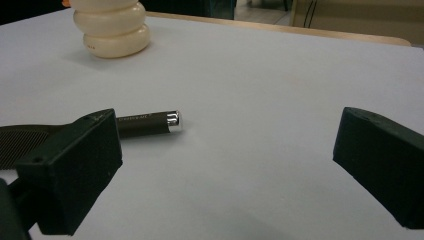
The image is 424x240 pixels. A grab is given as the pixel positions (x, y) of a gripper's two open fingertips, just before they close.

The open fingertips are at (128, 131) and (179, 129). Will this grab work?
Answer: No

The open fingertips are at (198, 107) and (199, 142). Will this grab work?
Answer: No

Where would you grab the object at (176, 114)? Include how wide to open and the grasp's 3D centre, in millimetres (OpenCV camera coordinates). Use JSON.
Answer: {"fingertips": [[117, 122], [195, 130]], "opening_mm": 75, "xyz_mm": [-51, 6, 196]}

